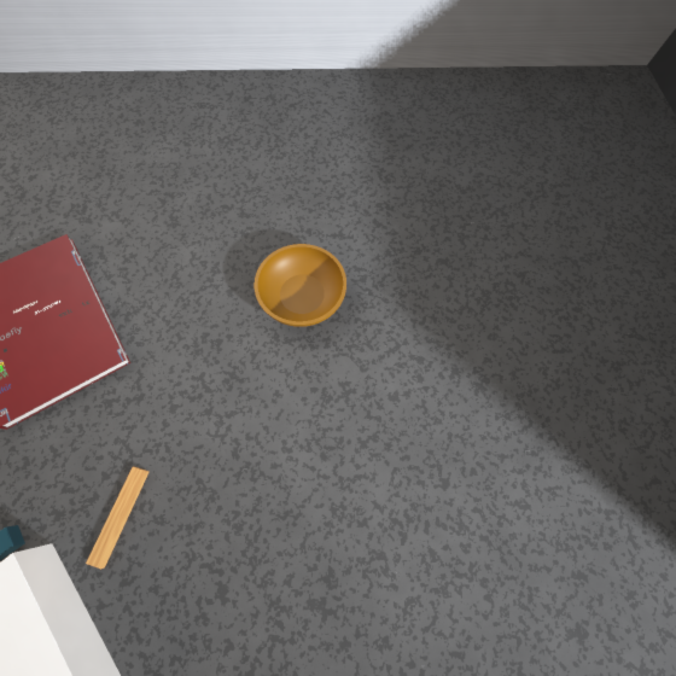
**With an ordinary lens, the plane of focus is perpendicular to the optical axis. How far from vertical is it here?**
~69 degrees

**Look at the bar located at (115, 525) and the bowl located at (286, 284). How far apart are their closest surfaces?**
~22.4 cm

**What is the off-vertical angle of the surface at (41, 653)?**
~90 degrees

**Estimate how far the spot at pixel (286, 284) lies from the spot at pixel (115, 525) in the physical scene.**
~34.1 cm

